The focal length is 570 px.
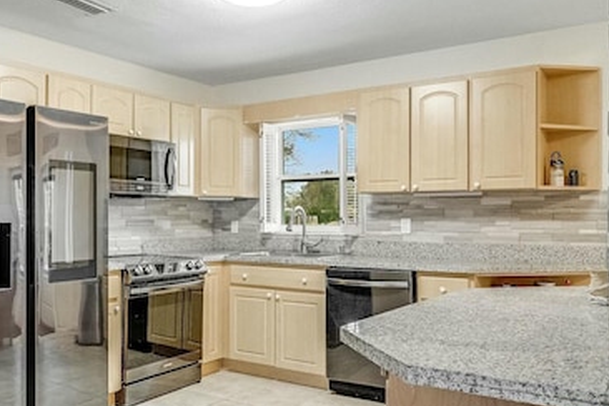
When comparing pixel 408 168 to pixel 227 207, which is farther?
pixel 227 207

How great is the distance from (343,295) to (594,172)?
1.82 metres

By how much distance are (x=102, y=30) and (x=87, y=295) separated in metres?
1.81

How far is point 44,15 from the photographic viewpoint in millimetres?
3444

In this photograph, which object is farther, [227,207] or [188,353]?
[227,207]

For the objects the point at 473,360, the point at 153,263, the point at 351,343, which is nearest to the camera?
the point at 473,360

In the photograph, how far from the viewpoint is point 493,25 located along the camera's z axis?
3.90m

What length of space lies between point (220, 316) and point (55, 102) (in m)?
2.03

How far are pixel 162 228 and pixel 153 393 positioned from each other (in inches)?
59.1

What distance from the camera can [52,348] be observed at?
291cm

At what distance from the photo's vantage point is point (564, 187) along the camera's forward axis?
3865mm

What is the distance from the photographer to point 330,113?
15.4 feet

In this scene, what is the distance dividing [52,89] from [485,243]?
3158 mm

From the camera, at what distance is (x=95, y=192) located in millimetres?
3186

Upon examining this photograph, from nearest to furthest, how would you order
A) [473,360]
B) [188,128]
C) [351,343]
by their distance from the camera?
[473,360] < [351,343] < [188,128]

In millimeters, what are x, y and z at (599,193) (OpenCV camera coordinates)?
(1921, -57, 3961)

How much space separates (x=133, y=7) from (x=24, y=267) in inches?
65.2

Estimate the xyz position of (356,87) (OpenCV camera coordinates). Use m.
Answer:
(0.41, -0.93, 4.72)

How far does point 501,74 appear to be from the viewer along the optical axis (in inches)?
155

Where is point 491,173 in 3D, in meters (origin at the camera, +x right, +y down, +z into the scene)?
(1.23, -0.19, 3.95)

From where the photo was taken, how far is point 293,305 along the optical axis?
422cm

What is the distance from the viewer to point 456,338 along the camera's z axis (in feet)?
4.81

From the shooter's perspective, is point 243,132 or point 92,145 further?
point 243,132
